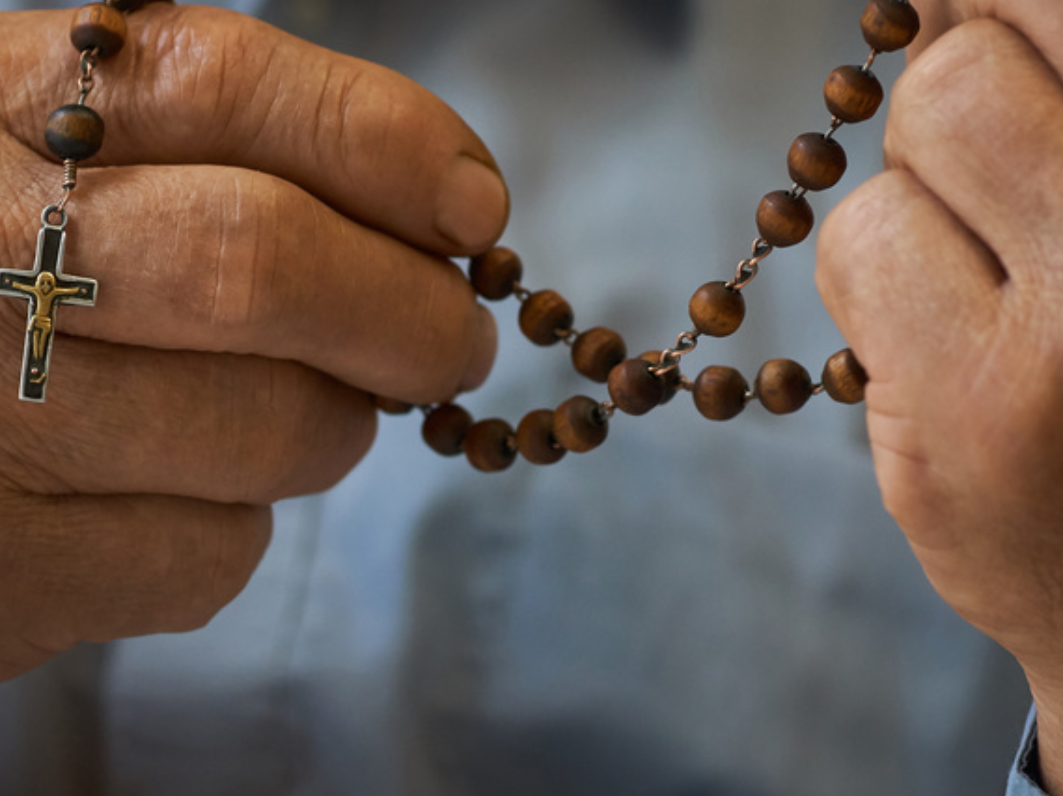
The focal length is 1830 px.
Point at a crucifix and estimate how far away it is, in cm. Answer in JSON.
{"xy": [43, 301], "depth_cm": 25.3}
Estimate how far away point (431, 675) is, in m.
0.36
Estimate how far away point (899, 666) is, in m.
0.36
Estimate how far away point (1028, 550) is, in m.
0.22
